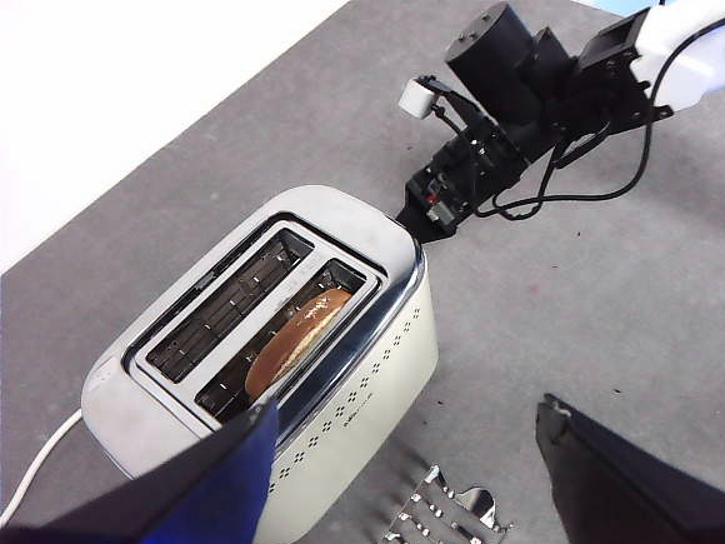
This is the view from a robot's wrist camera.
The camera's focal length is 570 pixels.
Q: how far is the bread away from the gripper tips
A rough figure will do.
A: approx. 27 centimeters
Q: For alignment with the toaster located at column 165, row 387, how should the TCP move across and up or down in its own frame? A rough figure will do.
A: 16 centimeters to the left; 12 centimeters down
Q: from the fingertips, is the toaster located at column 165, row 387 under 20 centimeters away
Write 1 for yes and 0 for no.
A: 0
